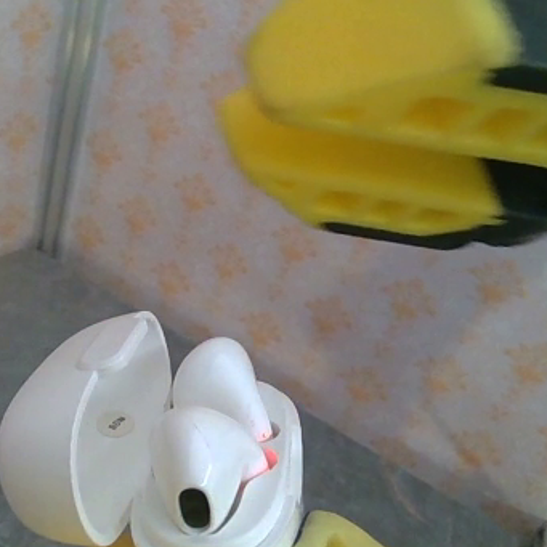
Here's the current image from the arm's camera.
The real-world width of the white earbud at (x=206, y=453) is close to 0.5 inches.
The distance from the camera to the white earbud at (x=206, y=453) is 2.9 inches.
